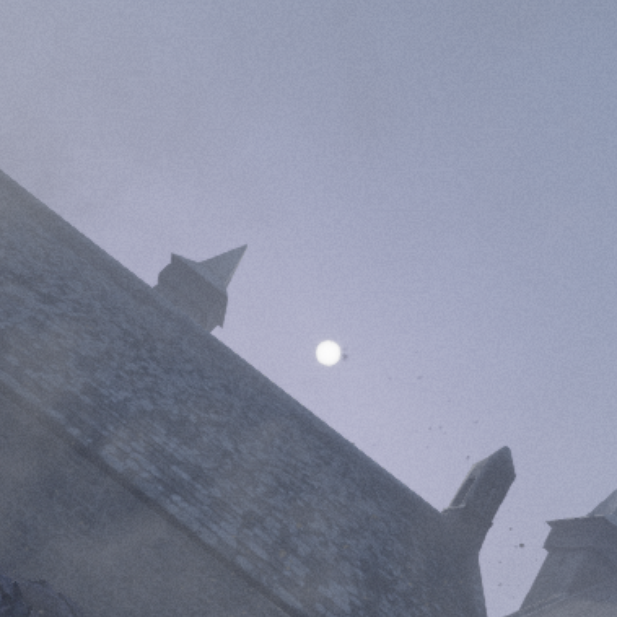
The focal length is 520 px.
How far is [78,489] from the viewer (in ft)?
37.2

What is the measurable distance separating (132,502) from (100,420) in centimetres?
229

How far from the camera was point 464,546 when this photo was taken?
17.7 m

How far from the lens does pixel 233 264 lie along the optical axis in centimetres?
3631

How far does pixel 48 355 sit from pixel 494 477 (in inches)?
628

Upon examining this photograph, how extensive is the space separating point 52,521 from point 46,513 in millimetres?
227

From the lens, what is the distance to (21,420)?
11794 millimetres

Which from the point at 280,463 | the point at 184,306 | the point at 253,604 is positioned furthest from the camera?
the point at 184,306

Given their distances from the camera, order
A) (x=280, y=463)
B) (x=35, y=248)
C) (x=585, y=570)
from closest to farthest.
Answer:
(x=280, y=463), (x=35, y=248), (x=585, y=570)

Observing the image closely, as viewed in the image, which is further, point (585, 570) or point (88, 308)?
point (585, 570)

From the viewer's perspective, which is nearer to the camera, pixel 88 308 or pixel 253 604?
pixel 253 604

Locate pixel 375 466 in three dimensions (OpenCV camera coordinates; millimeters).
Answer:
(2595, 6161, 19240)

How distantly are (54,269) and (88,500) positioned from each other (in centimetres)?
924

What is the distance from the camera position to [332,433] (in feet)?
64.1

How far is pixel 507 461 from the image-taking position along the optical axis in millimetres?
19965

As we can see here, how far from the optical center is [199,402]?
15.8 metres

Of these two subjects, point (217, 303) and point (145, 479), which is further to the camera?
point (217, 303)

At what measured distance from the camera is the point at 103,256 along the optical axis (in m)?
21.0

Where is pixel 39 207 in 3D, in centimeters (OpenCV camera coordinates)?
(-1008, -356, 2133)

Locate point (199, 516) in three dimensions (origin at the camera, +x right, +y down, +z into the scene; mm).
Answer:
(-2533, 4906, 11696)

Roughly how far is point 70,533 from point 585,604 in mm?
21357

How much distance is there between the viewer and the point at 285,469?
15408 mm

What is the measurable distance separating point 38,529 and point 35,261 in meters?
9.60
